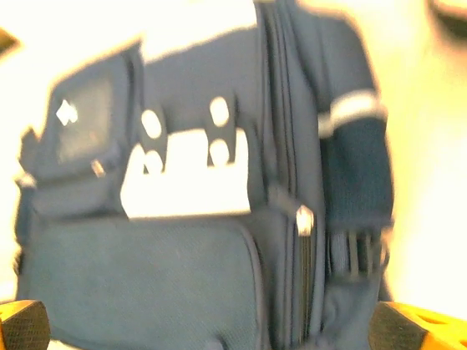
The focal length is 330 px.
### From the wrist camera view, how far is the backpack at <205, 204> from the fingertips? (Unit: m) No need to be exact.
~0.14 meters

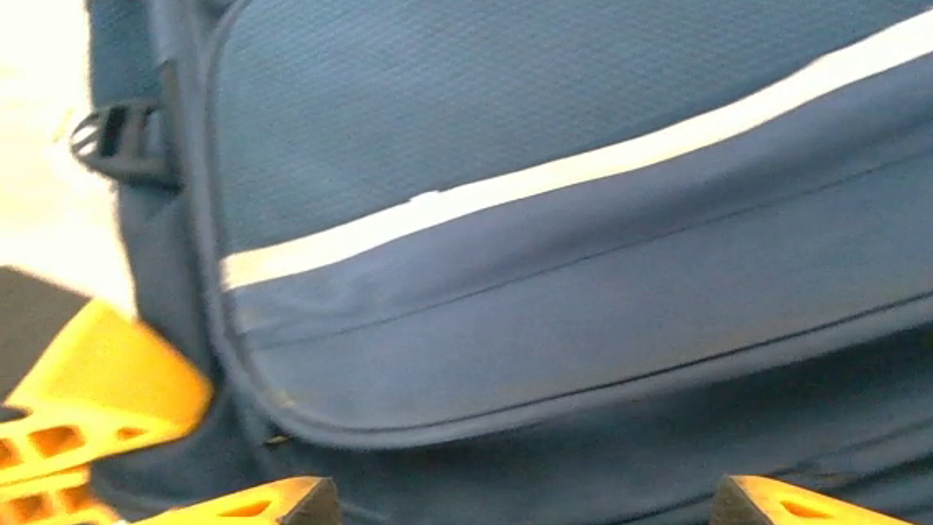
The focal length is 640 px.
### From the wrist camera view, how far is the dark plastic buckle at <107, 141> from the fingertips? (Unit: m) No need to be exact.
~0.21 meters

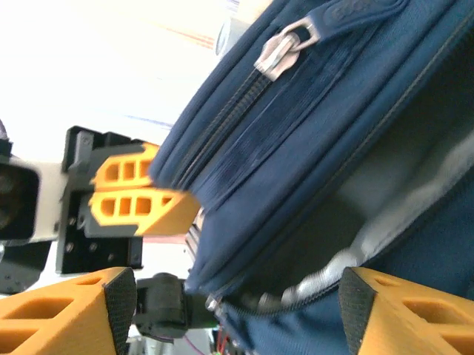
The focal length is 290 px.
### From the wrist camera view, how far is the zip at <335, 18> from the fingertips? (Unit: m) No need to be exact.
~0.09 meters

